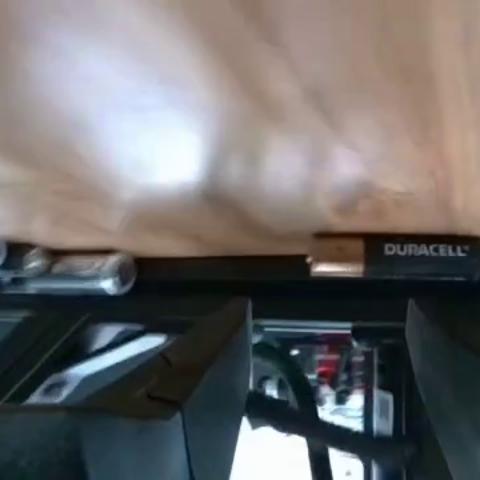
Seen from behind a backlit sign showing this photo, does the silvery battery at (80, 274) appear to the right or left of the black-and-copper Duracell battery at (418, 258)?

right

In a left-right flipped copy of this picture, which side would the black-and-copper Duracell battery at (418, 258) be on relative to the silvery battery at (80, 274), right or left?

left

